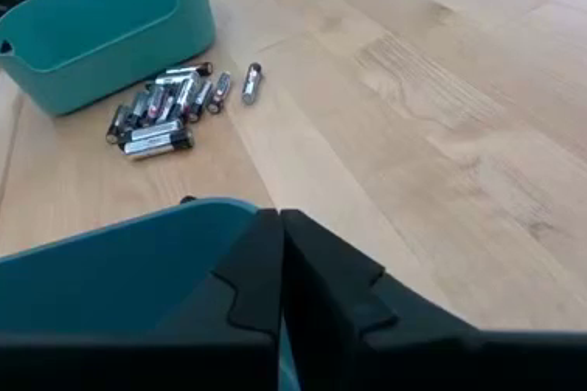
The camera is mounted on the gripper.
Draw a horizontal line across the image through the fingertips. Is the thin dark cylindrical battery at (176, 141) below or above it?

The thin dark cylindrical battery at (176, 141) appears above the fingertips in the image.

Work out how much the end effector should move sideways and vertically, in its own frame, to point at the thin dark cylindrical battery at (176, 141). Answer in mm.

In the gripper frame, pointing the fingers straight at the thin dark cylindrical battery at (176, 141) calls for a shift of 52 mm to the left and 70 mm down.

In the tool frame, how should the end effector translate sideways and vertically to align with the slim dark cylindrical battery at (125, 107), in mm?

To center the slim dark cylindrical battery at (125, 107) on the tool axis, the gripper moves 103 mm to the left and 67 mm down.

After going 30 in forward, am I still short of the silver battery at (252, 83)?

nope

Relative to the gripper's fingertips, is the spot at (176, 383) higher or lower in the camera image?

In the camera image, the spot at (176, 383) appears lower than the gripper's fingertips.

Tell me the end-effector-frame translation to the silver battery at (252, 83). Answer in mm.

Using the gripper's own axes, the move from the fingertips to the silver battery at (252, 83) is 3 mm to the right, 39 mm down and 280 mm forward.

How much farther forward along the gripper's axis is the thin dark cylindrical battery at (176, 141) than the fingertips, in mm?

Counting only the direction the gripper points, the thin dark cylindrical battery at (176, 141) is ahead of the jaw tips by 236 mm.

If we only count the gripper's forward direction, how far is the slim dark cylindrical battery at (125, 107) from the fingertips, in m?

In the pointing direction, the distance still to close between the jaws and the slim dark cylindrical battery at (125, 107) is 0.308 m.

